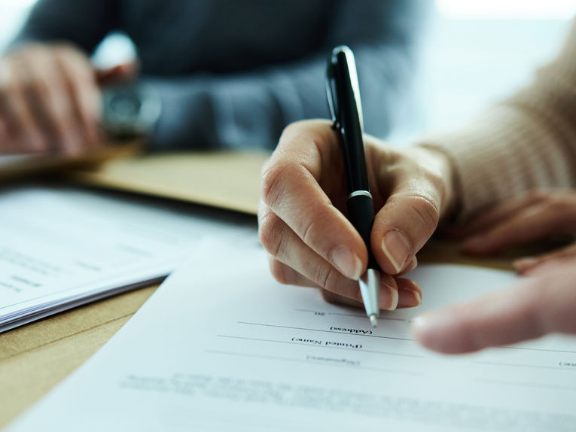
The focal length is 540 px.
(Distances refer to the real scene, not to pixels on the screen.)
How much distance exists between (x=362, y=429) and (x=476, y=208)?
330 mm

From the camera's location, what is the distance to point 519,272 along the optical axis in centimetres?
39

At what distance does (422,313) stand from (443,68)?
1107 millimetres

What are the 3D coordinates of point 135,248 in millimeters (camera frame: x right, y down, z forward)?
(-124, 27, 448)

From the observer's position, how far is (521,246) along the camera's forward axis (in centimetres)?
46

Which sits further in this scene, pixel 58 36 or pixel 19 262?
pixel 58 36

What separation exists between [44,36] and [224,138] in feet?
1.81

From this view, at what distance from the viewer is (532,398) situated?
0.24 meters

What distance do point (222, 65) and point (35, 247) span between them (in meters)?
0.68

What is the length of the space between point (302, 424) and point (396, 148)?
0.26 metres

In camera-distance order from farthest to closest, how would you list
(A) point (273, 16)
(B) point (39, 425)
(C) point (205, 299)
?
(A) point (273, 16) → (C) point (205, 299) → (B) point (39, 425)

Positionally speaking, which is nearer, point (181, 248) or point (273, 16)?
point (181, 248)

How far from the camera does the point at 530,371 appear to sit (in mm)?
263

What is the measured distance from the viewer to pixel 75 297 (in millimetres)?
349

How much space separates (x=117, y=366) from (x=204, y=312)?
0.07 m

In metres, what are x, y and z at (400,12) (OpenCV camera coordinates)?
(0.19, -0.34, 0.92)

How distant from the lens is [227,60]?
40.8 inches

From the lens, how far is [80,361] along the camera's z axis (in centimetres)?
29

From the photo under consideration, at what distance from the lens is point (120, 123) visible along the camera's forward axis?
0.74 metres

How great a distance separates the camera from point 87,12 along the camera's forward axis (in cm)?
111

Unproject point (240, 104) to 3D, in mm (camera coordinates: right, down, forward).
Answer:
(-68, -161, 799)

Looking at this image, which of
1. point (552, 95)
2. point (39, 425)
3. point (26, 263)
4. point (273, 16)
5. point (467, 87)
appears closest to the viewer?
point (39, 425)
